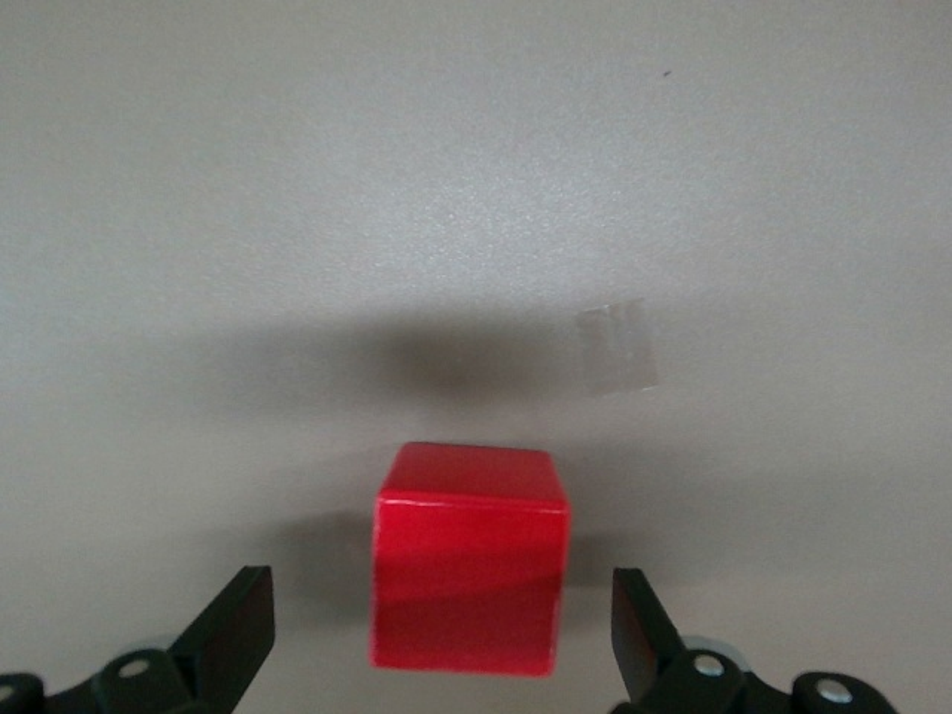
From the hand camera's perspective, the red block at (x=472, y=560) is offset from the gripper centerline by 1.4 cm up.
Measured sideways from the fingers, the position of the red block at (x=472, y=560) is 0.8 cm to the right.
